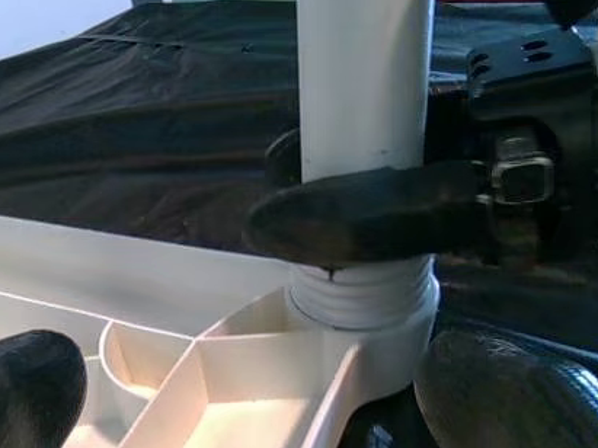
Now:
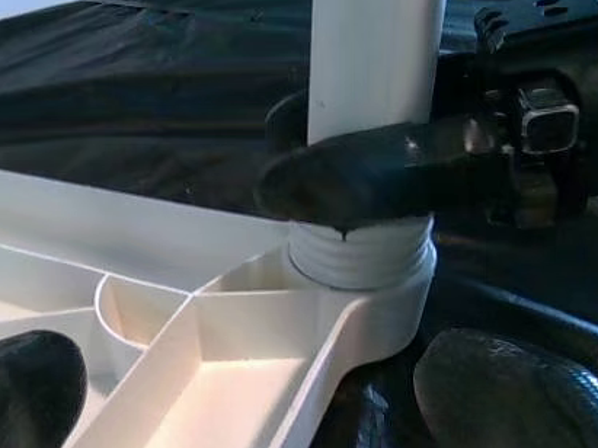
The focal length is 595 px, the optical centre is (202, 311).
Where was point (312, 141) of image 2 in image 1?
[306, 181]
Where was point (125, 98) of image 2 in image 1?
[122, 134]
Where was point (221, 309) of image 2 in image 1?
[226, 352]
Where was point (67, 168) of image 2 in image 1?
[68, 207]
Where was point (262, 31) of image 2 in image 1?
[254, 61]
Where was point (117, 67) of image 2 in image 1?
[113, 103]
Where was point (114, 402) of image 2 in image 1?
out of view
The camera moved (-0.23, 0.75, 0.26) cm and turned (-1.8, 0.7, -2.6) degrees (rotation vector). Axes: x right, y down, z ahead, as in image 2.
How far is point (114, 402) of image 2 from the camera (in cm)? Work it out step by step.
Match in image 1: out of view, so can't triangulate
Estimated depth ≈ 16.4 cm
